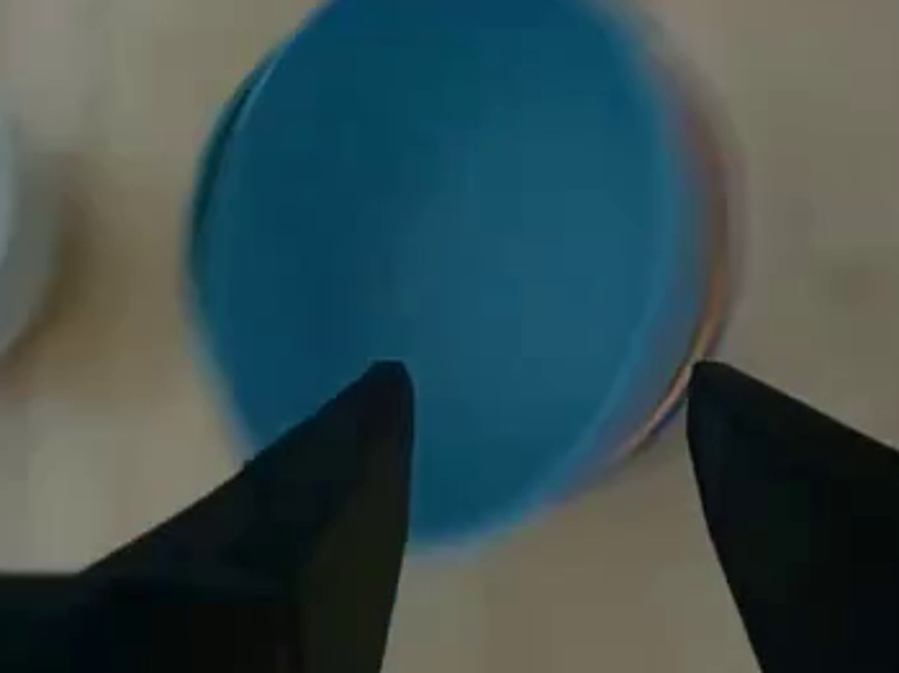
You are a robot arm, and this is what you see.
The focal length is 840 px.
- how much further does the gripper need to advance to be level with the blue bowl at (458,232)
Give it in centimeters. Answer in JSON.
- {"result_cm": 13.3}
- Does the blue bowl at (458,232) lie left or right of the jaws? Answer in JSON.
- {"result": "left"}
